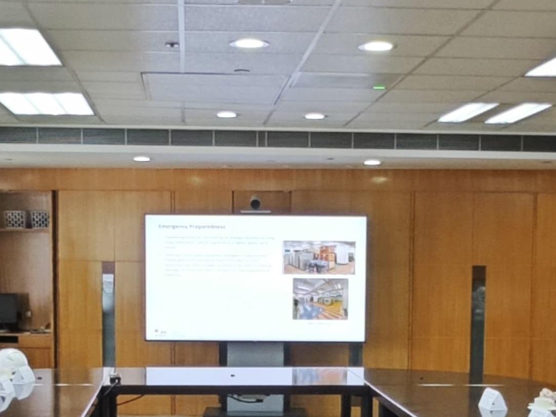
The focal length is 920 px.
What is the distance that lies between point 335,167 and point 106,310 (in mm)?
2626

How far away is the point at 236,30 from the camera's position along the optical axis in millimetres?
4036

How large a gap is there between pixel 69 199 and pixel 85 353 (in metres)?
1.52

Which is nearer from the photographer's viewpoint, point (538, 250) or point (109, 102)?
point (109, 102)

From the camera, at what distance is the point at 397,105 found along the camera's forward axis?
20.7 ft

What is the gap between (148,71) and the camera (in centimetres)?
506

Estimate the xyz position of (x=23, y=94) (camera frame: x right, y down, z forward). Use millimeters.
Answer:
(-1645, -732, 5861)

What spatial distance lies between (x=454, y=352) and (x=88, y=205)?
12.7 feet

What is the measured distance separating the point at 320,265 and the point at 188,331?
4.63 feet

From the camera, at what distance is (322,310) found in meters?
8.83

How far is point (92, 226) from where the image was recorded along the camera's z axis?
9017 millimetres

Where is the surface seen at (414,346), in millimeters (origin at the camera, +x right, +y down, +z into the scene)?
(1336, 1351, 9201)

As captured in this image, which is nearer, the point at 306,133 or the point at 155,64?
the point at 155,64

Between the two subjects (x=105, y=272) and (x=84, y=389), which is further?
(x=105, y=272)

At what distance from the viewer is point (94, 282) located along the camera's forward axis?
9010mm

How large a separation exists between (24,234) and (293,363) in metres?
3.02

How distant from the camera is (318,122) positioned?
289 inches

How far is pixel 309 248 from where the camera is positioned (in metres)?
8.84

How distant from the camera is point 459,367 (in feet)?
30.3

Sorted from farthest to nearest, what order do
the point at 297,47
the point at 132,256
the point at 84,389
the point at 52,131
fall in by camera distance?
the point at 132,256
the point at 52,131
the point at 84,389
the point at 297,47

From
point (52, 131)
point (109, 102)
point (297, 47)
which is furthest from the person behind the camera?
point (52, 131)

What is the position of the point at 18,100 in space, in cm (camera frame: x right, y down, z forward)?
(-175, -73, 612)

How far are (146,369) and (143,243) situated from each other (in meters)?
2.67
